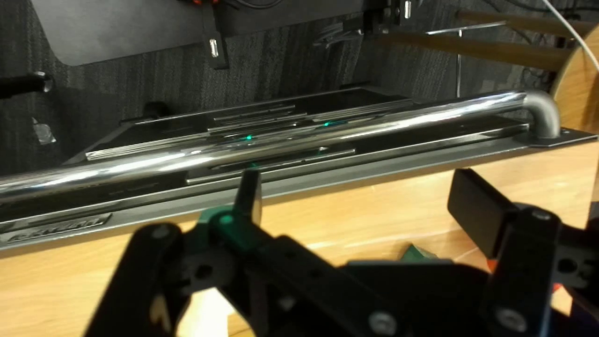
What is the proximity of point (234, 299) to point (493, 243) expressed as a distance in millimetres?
96

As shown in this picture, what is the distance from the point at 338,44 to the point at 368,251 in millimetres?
930

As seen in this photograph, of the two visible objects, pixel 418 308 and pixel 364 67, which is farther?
pixel 364 67

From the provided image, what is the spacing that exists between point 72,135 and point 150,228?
48.11 inches

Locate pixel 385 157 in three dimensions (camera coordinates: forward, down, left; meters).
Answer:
(0.381, -0.015, -0.094)

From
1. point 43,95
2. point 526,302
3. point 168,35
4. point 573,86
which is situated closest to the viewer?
point 526,302

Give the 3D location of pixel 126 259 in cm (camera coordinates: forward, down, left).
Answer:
(9.4, 2.4, 4.8)

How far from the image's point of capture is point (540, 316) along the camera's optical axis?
0.231ft

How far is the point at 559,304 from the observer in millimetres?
445

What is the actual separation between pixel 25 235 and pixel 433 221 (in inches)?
16.02

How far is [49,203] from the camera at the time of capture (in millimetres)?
364

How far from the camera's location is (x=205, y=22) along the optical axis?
359 mm

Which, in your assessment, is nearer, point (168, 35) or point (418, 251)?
point (418, 251)

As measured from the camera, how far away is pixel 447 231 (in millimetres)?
380

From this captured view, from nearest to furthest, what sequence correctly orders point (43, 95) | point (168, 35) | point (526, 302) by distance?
point (526, 302) → point (168, 35) → point (43, 95)

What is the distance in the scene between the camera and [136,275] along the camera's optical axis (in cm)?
8.7

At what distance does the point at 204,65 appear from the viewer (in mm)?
1099

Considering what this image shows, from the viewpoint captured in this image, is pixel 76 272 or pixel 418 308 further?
pixel 76 272

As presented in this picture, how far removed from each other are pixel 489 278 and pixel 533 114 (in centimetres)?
38.9

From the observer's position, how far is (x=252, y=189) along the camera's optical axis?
0.14m

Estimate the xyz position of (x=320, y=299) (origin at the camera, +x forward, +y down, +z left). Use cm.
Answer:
(7.2, 2.7, -0.4)

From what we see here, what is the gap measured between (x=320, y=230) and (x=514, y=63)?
1.631ft

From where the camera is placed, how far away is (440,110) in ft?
1.17
